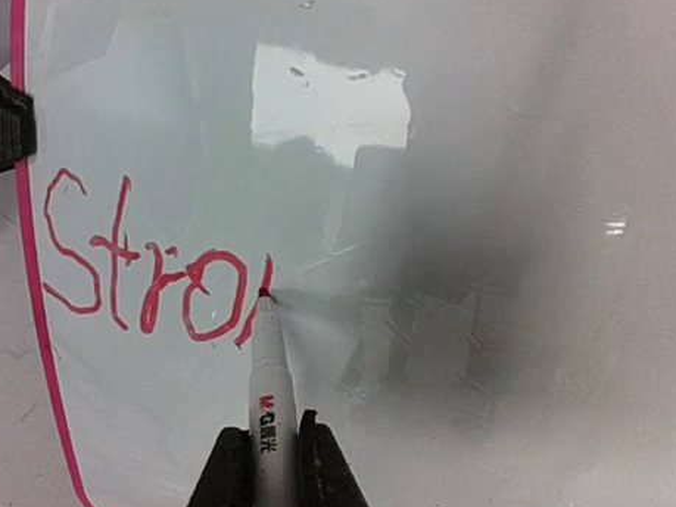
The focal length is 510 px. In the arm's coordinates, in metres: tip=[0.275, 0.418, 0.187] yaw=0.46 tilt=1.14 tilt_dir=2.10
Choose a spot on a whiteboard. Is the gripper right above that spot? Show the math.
Whiteboard: at (451, 114)
Going straight down, the gripper lands at: (336, 497)
Gap right in the image ≈ 0.045 m
Gap up in the image ≈ 0.069 m
Image right, in the arm's axes = (cos(yaw), sin(yaw)) = (cos(0.46), sin(0.46)) = (0.896, 0.444)
Image up, in the arm's axes = (-sin(yaw), cos(yaw)) = (-0.444, 0.896)
Move = gap right × image right + gap up × image up = 0.045 × (0.896, 0.444) + 0.069 × (-0.444, 0.896) = (0.010, 0.082) m
Goal = tip + move = (0.275, 0.418) + (0.010, 0.082) = (0.285, 0.500) m
Length of the move = √(0.010² + 0.082²) = 0.083 m
Lined up (within 0.02 m)? 0.083 ≥ 0.02, so no
